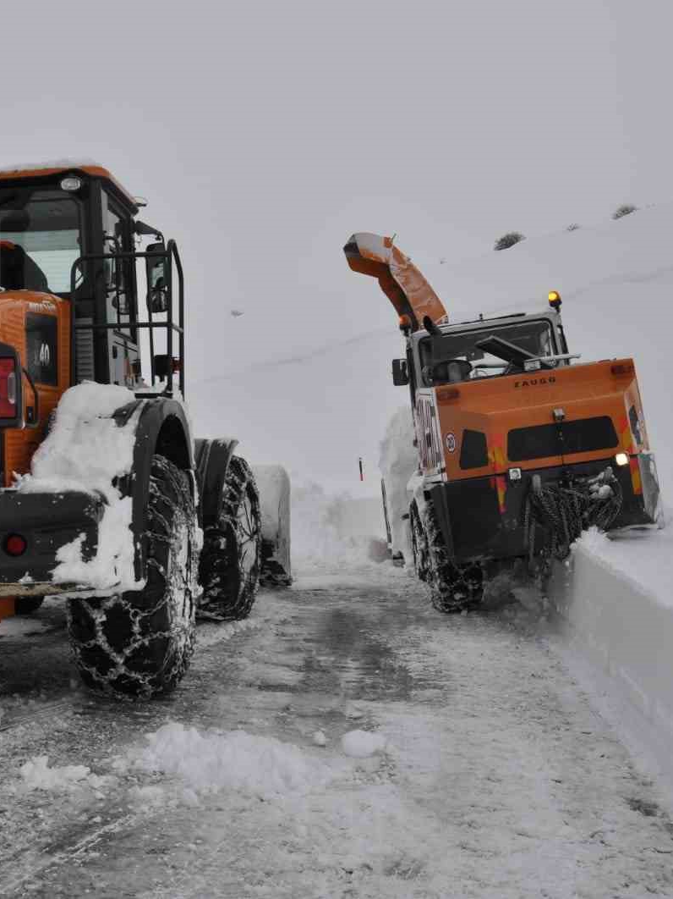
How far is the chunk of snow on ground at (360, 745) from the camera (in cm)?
410.9
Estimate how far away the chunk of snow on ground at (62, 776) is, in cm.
384.2
